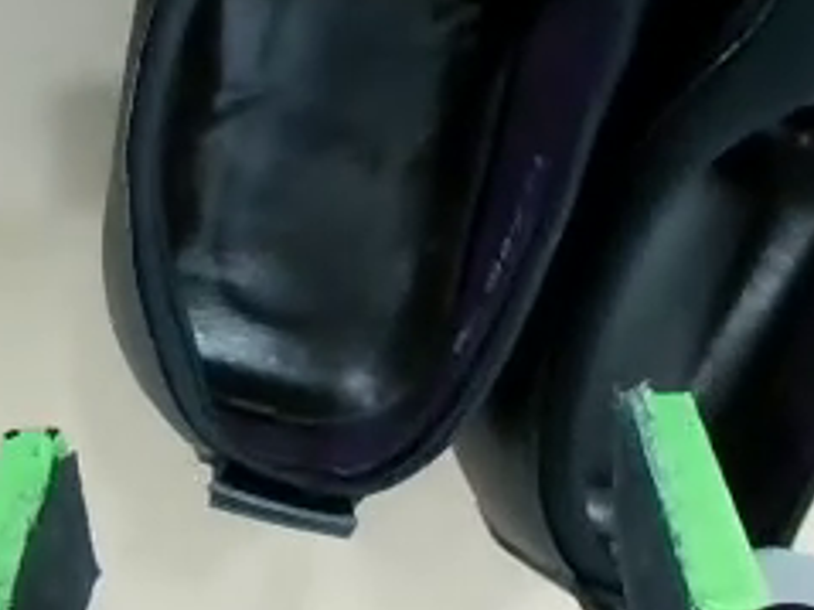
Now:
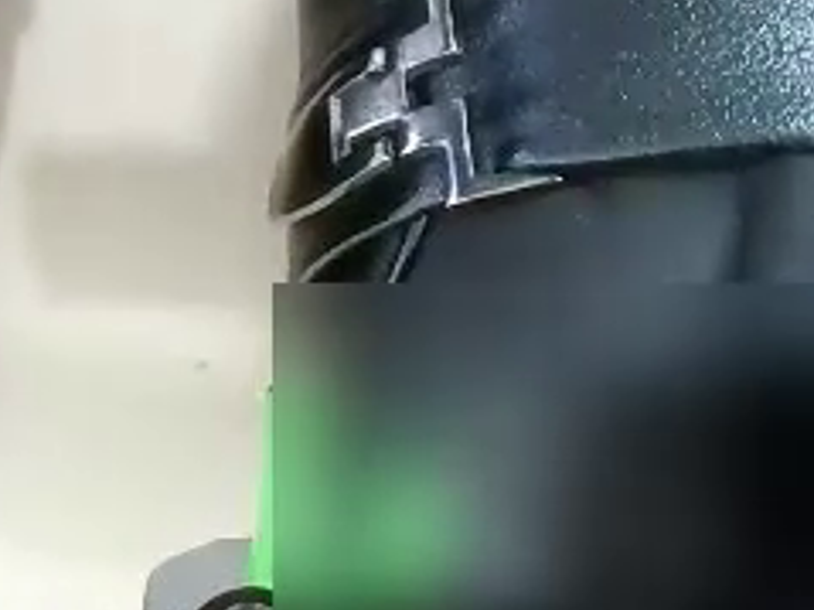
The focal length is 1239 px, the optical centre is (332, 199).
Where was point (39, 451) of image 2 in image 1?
out of view
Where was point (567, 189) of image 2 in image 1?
out of view
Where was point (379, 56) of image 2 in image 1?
out of view
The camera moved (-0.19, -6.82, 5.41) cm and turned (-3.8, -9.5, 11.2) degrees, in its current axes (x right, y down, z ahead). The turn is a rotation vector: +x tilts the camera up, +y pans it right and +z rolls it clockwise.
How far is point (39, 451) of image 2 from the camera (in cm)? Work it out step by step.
Match in image 1: out of view, so can't triangulate
Estimated depth ~ 21.9 cm
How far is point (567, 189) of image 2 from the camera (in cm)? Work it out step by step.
Match in image 1: out of view, so can't triangulate
Estimated depth ~ 10.3 cm
